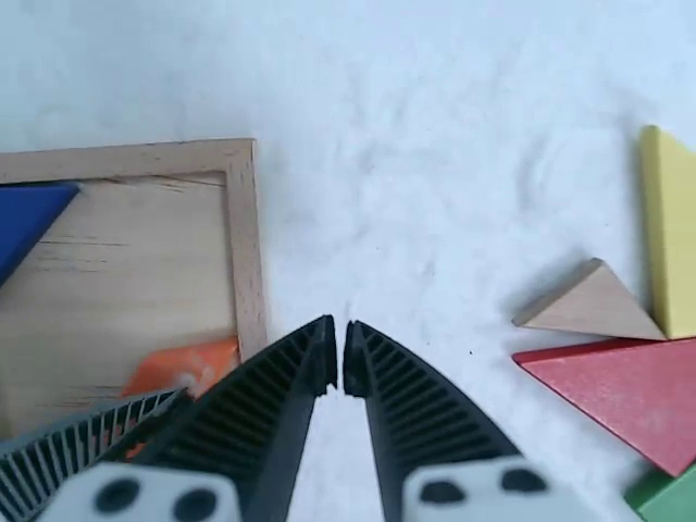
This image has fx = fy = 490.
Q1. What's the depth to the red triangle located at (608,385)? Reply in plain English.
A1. Roughly 15.9 cm.

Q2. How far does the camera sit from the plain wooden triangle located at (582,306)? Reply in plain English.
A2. Roughly 15.4 cm from the viewpoint.

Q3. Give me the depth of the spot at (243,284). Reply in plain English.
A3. 16.8 cm.

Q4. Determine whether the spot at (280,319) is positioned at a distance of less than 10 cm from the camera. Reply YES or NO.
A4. NO.

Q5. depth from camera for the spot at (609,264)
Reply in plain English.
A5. Looks like 16.0 cm.

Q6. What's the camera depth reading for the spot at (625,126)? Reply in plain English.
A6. About 15.3 cm from the camera.

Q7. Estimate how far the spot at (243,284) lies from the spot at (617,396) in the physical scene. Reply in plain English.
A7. Close to 12.8 cm.

